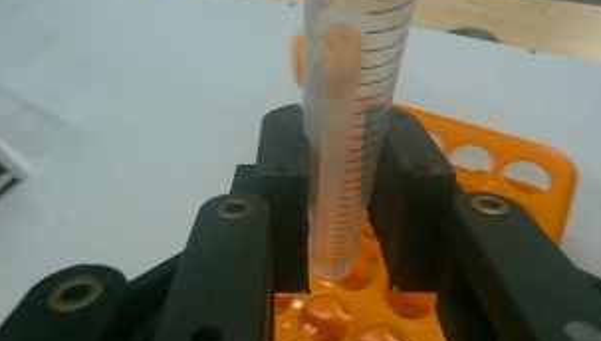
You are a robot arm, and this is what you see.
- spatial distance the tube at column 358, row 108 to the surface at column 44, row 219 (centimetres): 26.2
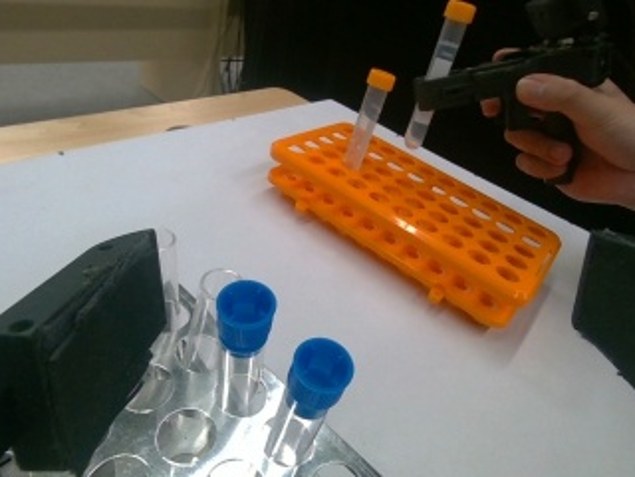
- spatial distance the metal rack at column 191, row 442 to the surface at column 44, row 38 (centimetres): 161.1
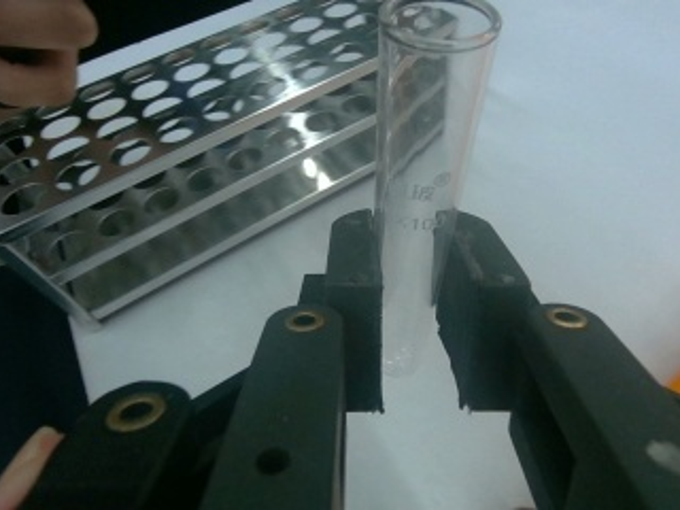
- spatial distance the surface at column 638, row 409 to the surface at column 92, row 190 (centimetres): 20.7
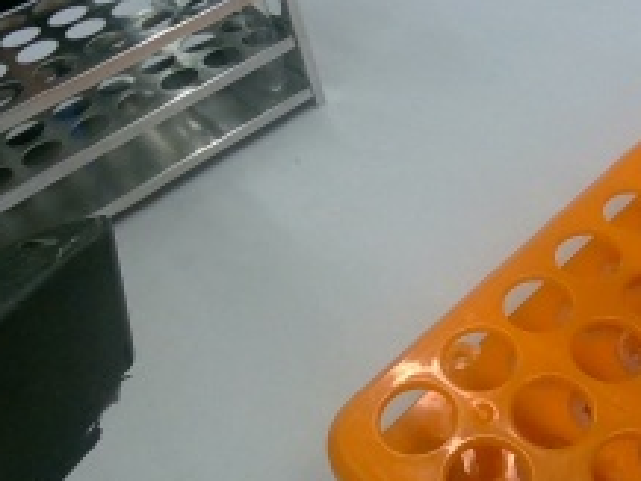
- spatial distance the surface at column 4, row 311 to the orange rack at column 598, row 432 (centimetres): 12.2
